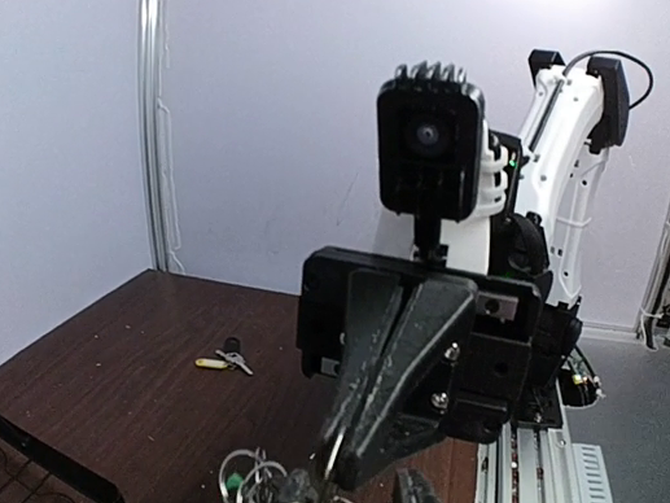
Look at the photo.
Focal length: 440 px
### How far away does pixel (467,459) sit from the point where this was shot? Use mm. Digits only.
436

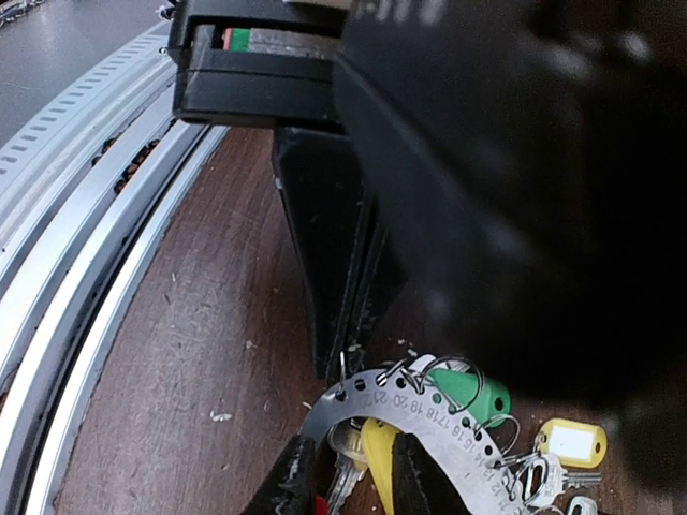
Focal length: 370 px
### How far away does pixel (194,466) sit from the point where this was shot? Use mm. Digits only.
107

